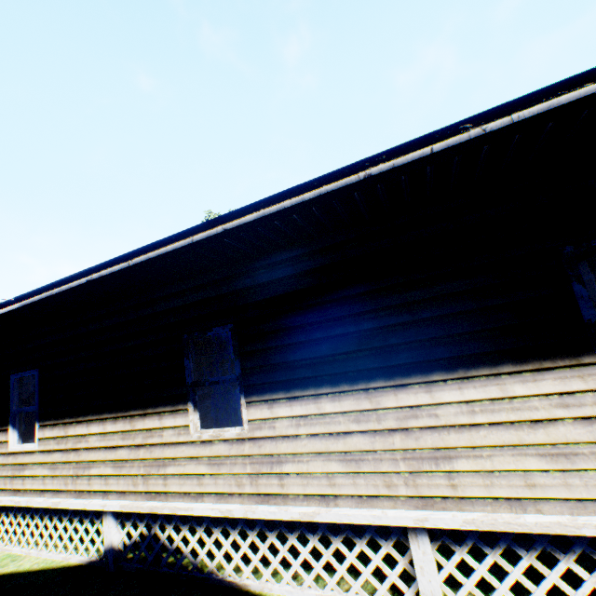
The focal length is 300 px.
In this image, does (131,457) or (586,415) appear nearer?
(586,415)

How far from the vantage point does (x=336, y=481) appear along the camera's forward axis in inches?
143

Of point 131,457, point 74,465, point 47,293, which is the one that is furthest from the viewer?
point 74,465

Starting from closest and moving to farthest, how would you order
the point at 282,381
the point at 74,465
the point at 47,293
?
the point at 282,381 < the point at 47,293 < the point at 74,465

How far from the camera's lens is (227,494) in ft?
13.8

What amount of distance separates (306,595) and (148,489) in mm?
2795

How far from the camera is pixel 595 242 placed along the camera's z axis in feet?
9.58

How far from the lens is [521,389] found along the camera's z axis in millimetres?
3027

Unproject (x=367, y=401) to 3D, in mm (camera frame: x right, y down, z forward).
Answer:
(839, 1256, 3605)

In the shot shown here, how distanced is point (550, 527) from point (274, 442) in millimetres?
2940

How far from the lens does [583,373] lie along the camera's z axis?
2855 mm

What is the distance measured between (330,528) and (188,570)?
2489 mm

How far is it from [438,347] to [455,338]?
21cm

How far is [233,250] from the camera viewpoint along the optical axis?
4.15 metres

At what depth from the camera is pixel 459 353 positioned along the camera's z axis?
3281 millimetres

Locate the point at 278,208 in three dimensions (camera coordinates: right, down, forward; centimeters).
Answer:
(-19, -90, 297)

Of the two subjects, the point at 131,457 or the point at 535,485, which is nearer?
the point at 535,485

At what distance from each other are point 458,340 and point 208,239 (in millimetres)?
3013

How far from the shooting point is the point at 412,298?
3.54 meters

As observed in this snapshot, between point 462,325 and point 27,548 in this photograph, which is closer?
point 462,325

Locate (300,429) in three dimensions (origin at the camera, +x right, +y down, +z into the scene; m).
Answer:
(0.03, 1.72, 3.89)

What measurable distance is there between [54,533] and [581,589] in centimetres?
800

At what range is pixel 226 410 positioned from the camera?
8266 millimetres
